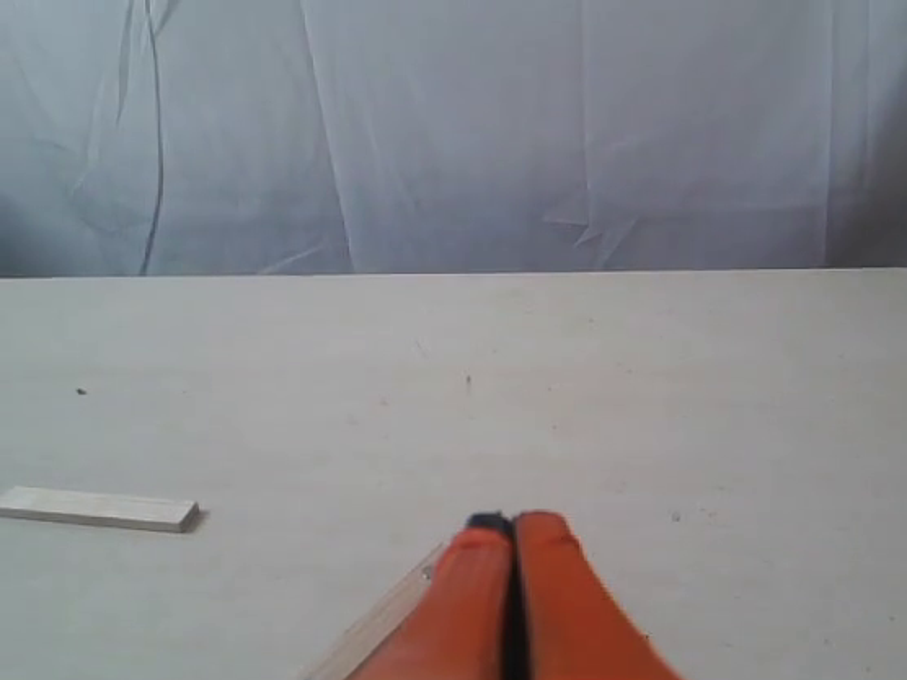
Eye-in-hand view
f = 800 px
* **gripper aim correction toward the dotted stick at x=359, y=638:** Left 6.8 centimetres, then down 17.2 centimetres.
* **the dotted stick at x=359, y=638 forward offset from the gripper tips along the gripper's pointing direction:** 19.4 centimetres.
